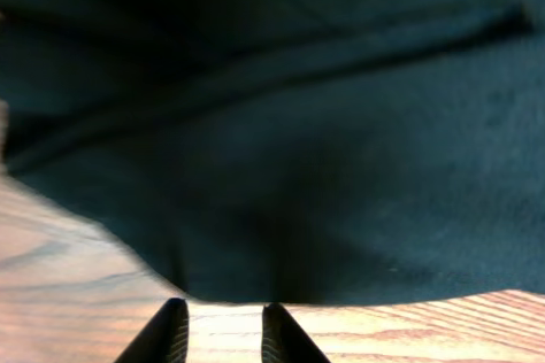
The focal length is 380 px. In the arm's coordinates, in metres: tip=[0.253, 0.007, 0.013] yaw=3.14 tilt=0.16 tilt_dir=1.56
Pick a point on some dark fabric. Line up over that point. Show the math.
Dark fabric: at (316, 133)
Going straight down, the gripper lands at: (225, 246)
Offset right in the image ≈ 0.022 m
Offset up in the image ≈ 0.040 m
Image right, in the arm's axes = (cos(yaw), sin(yaw)) = (cos(3.14), sin(3.14)) = (-1.000, 0.002)
Image up, in the arm's axes = (-sin(yaw), cos(yaw)) = (-0.002, -1.000)
Move = offset right × image right + offset up × image up = 0.022 × (-1.000, 0.002) + 0.040 × (-0.002, -1.000) = (-0.022, -0.040) m
Goal = tip + move = (0.253, 0.007) + (-0.022, -0.040) = (0.231, -0.033) m
Distance to move = √((-0.022)² + (-0.040)²) = 0.046 m
Lined up before moving (within 0.02 m)? 0.046 ≥ 0.02, so no
